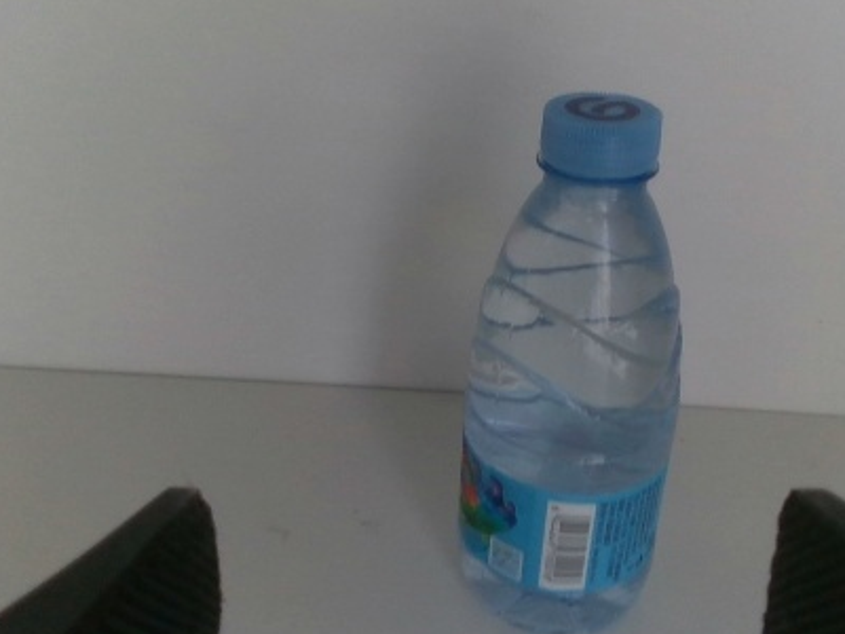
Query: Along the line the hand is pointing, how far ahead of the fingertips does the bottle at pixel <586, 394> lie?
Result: About 14.7 cm, forward only.
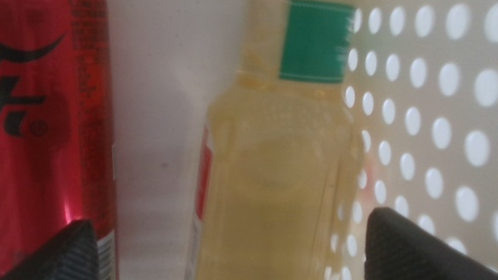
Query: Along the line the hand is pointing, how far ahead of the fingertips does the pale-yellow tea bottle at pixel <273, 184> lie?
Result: About 3.5 cm, forward only.
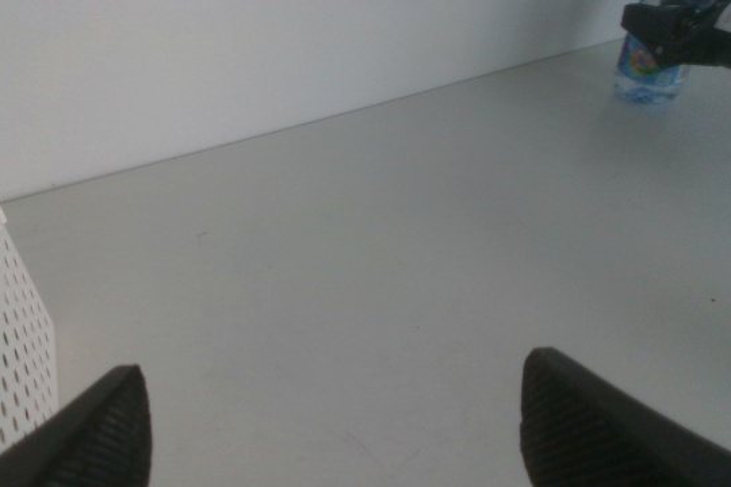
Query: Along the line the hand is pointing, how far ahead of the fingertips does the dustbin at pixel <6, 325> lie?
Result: About 21.7 cm, forward only.
